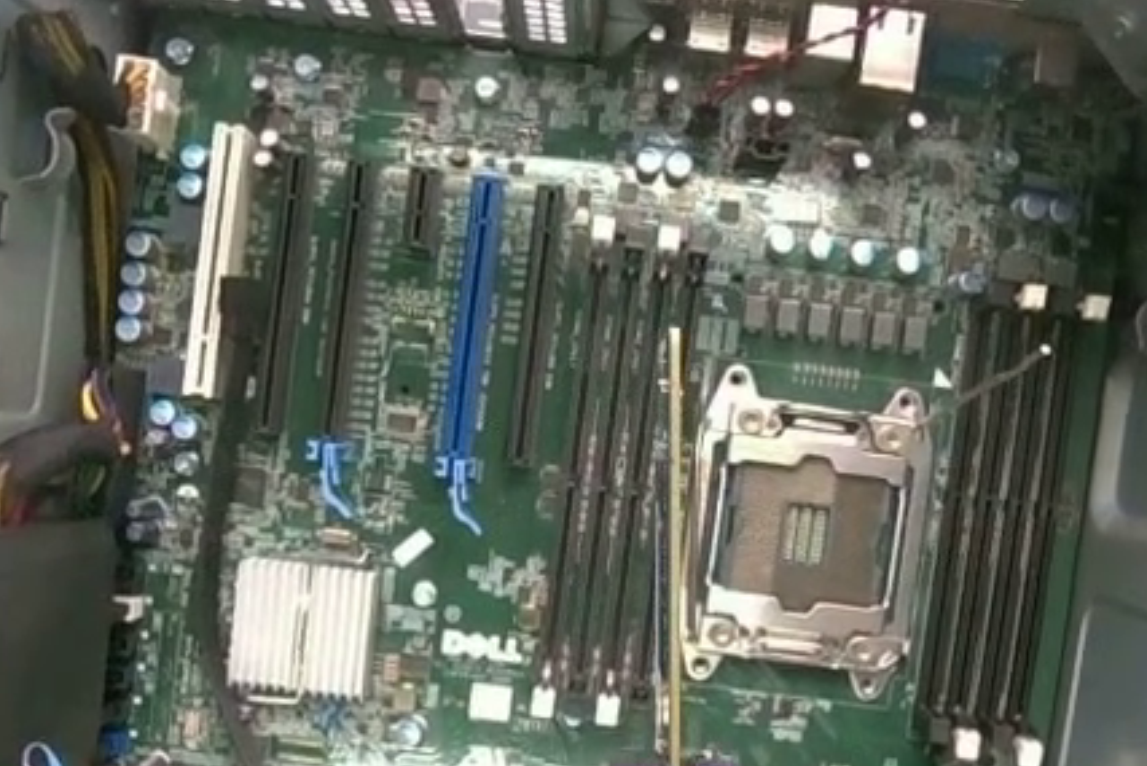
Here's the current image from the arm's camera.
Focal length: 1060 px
Q: In standard image coordinates, is the x value of the heatsink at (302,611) greater than half the image width?
A: no
Q: After turning the image 90 degrees clockwise, is the processor socket below or above the heatsink?
A: below
Q: A person stands in front of the camera, facing it. Which of their hands, right or left, is nearer to the processor socket?
A: left
Q: If a loop walks image rows from top to bottom, which of the heatsink or the processor socket does it hit first?
A: the processor socket
